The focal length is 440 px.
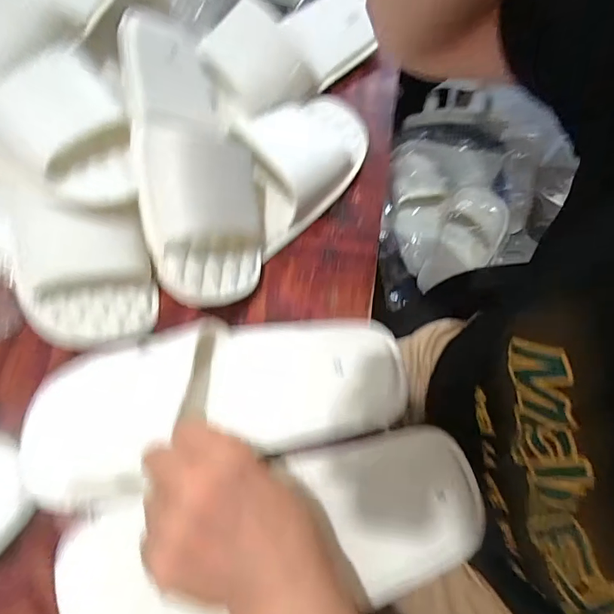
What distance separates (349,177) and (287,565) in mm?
311

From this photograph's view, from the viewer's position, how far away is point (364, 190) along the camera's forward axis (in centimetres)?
40.1

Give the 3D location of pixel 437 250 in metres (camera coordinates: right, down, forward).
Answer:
(0.227, -0.098, 0.755)

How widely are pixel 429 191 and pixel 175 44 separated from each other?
1.749 feet

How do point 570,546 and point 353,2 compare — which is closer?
point 570,546

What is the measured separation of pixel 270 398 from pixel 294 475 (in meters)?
0.06

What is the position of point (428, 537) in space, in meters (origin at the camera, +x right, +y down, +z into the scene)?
(0.079, 0.150, 0.283)

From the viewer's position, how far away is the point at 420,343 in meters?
0.51

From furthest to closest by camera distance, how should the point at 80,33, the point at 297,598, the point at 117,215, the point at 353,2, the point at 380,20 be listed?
the point at 353,2, the point at 80,33, the point at 117,215, the point at 380,20, the point at 297,598

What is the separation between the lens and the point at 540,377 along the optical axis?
0.25 meters

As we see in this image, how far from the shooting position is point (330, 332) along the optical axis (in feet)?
1.13

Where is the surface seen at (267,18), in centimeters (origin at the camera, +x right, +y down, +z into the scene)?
(-3.8, -27.8, 41.9)

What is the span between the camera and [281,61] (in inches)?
16.50

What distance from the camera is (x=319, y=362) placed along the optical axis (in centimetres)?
32.9

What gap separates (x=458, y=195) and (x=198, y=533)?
0.82 metres

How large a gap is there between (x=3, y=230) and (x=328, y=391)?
285 mm

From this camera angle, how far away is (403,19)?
0.27 metres

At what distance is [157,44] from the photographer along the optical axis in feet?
1.12

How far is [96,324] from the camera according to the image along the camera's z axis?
0.35 metres

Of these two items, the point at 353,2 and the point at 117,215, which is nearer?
the point at 117,215

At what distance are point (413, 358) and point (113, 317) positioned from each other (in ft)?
1.02

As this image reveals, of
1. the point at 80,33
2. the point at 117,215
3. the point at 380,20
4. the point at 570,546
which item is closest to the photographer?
the point at 570,546

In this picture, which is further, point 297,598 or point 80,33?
point 80,33
